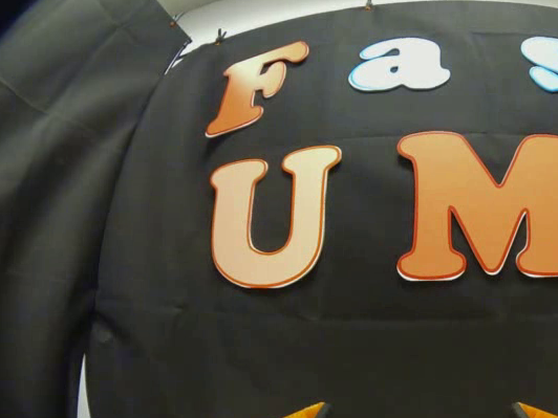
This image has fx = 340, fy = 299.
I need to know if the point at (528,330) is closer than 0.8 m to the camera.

yes

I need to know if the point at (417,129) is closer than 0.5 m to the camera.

no

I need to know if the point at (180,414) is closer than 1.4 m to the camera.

yes

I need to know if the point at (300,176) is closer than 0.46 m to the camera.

no

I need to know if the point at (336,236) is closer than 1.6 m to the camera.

yes

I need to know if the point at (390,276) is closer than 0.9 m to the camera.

yes

